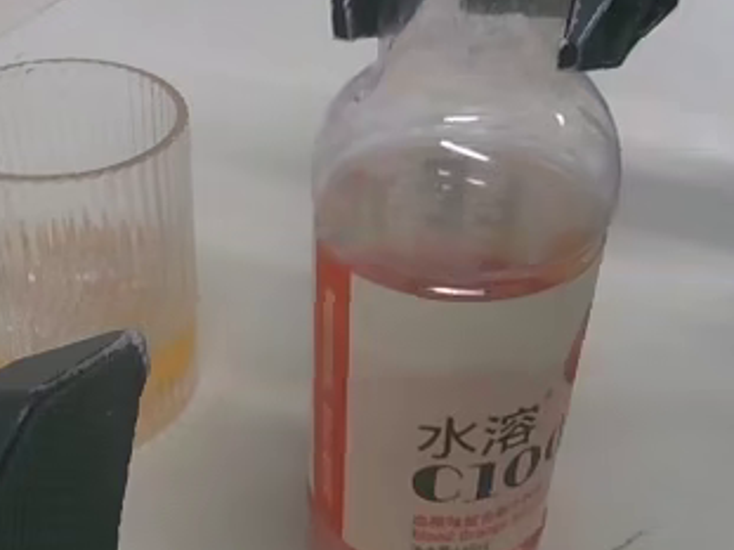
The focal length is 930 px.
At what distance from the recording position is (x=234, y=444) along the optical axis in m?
0.281

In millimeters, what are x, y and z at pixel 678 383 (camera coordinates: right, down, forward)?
(104, 36, 312)

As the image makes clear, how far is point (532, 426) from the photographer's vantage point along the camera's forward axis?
0.204m

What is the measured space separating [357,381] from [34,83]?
14.2 centimetres

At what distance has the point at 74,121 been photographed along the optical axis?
10.93 inches

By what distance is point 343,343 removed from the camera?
0.194 metres

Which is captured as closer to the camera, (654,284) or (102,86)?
(102,86)

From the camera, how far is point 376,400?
196mm

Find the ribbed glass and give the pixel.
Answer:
[64,232]

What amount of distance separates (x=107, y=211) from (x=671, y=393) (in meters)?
0.189

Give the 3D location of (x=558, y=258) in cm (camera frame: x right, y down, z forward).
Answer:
(3.7, -0.3, 18.0)

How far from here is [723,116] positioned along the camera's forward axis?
46.5 cm

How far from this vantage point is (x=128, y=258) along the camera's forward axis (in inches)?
9.62

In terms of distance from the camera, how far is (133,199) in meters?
0.236

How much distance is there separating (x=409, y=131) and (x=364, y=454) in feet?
0.240

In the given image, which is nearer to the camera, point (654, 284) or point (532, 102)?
point (532, 102)

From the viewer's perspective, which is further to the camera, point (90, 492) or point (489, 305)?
point (489, 305)

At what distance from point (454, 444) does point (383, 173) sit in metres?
0.061
